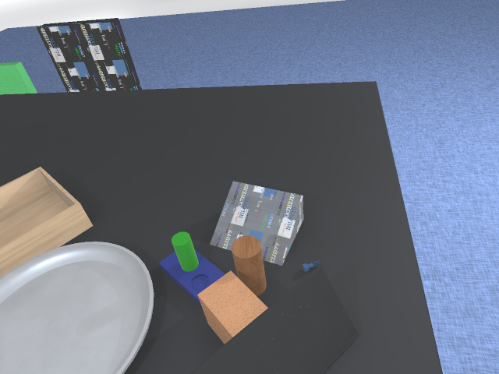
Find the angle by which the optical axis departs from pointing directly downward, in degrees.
around 51°

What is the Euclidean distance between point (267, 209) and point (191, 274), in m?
around 0.135 metres

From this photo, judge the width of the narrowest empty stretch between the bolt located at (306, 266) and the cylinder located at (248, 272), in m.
around 0.050 metres

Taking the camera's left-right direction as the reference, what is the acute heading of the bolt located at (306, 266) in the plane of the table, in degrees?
around 21°

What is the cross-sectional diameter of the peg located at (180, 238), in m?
around 0.023 metres

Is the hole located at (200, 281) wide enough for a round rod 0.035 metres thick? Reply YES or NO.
NO

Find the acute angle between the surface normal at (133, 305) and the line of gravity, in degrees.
around 0°

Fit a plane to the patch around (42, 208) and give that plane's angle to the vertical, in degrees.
around 90°

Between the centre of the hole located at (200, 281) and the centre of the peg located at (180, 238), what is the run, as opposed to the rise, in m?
around 0.033 metres

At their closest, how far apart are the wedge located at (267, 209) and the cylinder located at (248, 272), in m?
around 0.023 metres

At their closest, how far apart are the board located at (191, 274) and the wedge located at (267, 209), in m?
around 0.024 metres

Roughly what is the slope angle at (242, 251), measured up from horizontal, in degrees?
around 0°

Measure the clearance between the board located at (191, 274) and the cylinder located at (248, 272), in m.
around 0.015 metres

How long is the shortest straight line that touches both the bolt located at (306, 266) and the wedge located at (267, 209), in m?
around 0.026 metres

